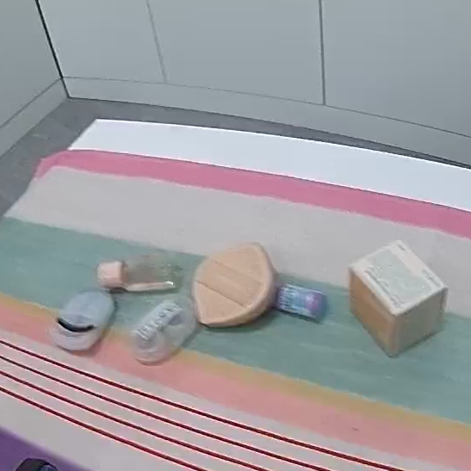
Operator: Centring the box @ 397,294 horizontally in the frame: does it need to travel right or left?
Robot: left
Operator: Is the box @ 397,294 narrow enough for a 0.04 meters grip? Write 1 for yes and 0 for no.
Robot: 0
